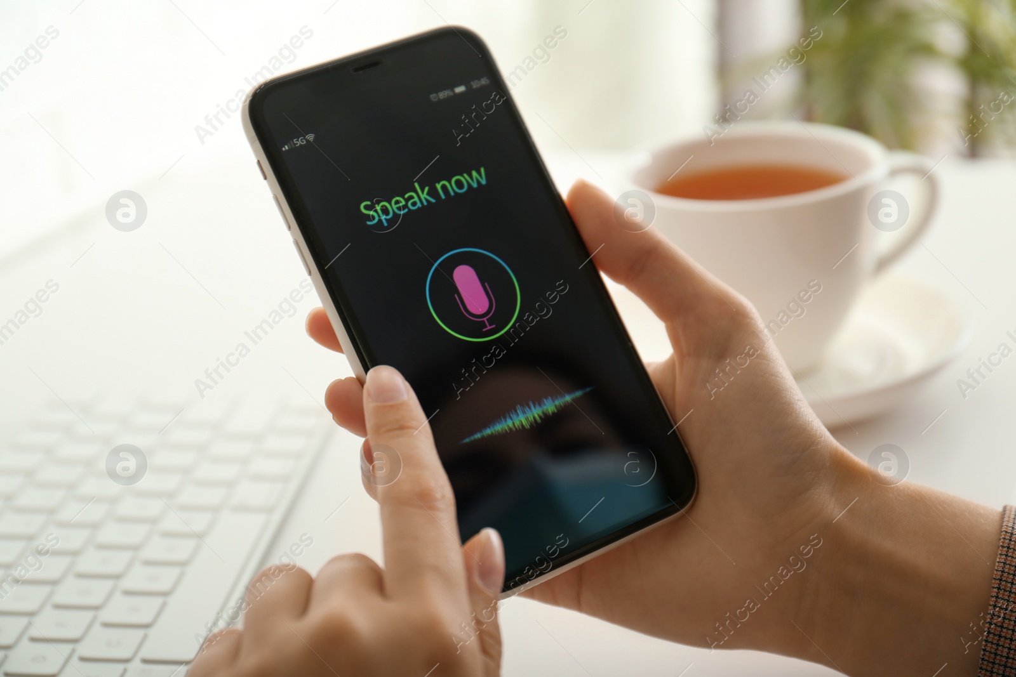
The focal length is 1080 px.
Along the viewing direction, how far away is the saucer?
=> 0.387 m
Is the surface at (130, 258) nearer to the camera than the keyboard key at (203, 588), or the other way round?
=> the keyboard key at (203, 588)
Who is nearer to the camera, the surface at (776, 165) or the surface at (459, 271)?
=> the surface at (459, 271)
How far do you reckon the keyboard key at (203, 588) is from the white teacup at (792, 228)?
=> 0.214 m
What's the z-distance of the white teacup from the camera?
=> 0.354 m
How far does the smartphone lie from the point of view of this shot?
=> 0.322 m
